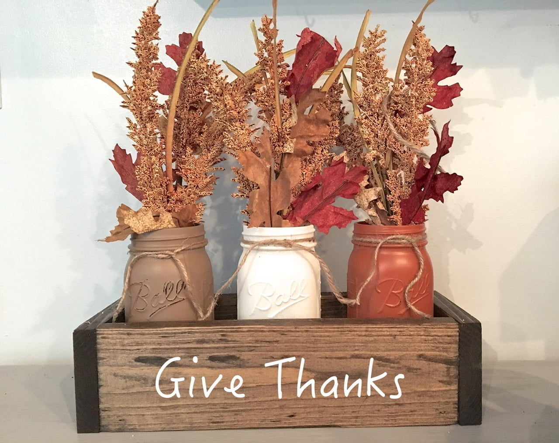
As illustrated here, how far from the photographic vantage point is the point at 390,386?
484 mm

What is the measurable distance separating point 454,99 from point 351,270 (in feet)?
1.14

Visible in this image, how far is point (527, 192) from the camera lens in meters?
0.73

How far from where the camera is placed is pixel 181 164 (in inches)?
21.6

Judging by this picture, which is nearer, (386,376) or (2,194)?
(386,376)

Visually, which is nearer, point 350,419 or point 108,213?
point 350,419

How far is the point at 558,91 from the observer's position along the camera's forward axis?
2.36ft

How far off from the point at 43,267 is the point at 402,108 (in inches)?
23.8

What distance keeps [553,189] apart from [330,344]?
49 centimetres

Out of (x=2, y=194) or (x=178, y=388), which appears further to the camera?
(x=2, y=194)

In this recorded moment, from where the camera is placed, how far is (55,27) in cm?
73

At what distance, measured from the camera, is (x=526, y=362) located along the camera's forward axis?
0.71 meters

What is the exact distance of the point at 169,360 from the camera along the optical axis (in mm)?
482

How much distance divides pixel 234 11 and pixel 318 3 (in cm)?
13

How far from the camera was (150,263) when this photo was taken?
0.52 metres

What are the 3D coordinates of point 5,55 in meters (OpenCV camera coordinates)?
(-0.44, -0.27, 0.73)

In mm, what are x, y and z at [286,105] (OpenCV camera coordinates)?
(8, -133, 523)

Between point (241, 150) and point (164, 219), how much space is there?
12 cm

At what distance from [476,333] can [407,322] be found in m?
0.07

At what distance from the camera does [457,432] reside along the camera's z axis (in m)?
0.48

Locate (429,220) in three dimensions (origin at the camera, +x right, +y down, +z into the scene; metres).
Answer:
(0.24, 0.00, 0.74)
